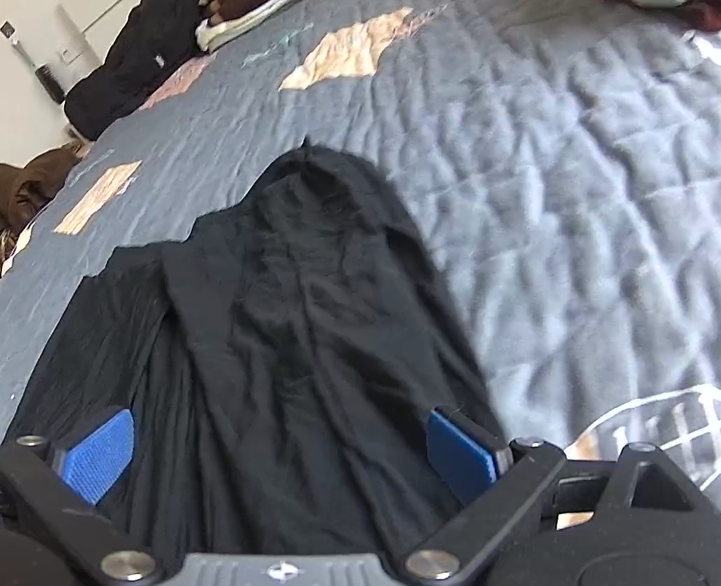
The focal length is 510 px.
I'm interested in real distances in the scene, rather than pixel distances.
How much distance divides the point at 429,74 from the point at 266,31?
29.95 inches

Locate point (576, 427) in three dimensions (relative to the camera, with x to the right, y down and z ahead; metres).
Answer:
(0.096, 0.058, 0.208)

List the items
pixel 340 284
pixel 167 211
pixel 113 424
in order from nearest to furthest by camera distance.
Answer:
pixel 113 424 → pixel 340 284 → pixel 167 211

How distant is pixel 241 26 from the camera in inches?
46.40

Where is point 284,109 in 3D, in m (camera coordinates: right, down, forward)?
(-0.095, -0.242, 0.650)

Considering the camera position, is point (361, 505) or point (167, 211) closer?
point (361, 505)

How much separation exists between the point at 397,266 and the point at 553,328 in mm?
98

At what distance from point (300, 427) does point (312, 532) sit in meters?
0.06

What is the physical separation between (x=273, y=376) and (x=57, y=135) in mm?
2222

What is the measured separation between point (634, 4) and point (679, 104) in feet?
0.61

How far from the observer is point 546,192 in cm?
30.5

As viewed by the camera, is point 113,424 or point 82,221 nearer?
point 113,424

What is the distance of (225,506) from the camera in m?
0.26

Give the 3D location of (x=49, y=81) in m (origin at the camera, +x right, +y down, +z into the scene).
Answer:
(-1.254, -0.892, 1.742)

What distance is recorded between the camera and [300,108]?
62.6 centimetres

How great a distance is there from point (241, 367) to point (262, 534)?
0.388 feet

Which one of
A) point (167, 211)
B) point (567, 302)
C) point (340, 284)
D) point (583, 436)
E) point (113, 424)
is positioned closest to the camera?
point (113, 424)

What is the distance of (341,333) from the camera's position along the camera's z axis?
285 millimetres

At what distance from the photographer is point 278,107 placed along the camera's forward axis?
2.203ft

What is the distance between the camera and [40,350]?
53.9 cm

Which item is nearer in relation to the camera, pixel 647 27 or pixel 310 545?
pixel 310 545

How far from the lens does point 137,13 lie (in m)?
1.24

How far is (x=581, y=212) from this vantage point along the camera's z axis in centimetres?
27.8
